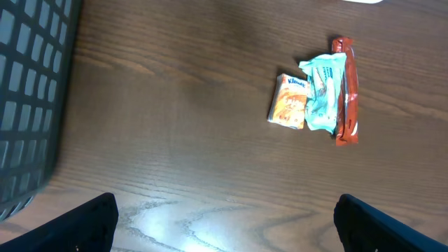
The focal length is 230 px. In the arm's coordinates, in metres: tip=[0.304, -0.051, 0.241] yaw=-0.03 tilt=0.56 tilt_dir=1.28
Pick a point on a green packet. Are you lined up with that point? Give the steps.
Green packet: at (324, 68)
Where the gripper would land: (197, 162)
Error right in the image ≈ 0.180 m
Error up in the image ≈ 0.140 m
Image right, in the arm's axes = (cos(yaw), sin(yaw)) = (cos(-0.03), sin(-0.03)) = (1.000, -0.030)
Image up, in the arm's axes = (-sin(yaw), cos(yaw)) = (0.030, 1.000)
Move = error right · image right + error up · image up = 0.180 · (1.000, -0.030) + 0.140 · (0.030, 1.000) = (0.184, 0.135) m
New position = tip + move = (0.304, -0.051) + (0.184, 0.135) = (0.488, 0.084) m
Length of the move = √(0.184² + 0.135²) = 0.228 m
Lined up (within 0.02 m)? 0.228 ≥ 0.02, so no
